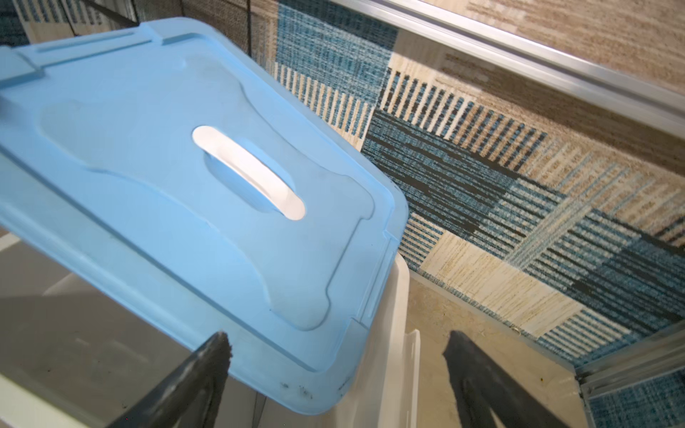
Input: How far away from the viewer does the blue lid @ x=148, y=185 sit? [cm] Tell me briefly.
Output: Looks like 17.2 centimetres.
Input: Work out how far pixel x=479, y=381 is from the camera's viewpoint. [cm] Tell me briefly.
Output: Somewhere near 7.4 centimetres.
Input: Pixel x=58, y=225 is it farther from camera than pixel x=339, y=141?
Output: No
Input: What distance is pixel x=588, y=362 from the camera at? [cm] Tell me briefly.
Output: 45.4 centimetres or so.
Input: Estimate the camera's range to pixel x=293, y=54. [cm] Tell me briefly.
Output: 44.3 centimetres, roughly.
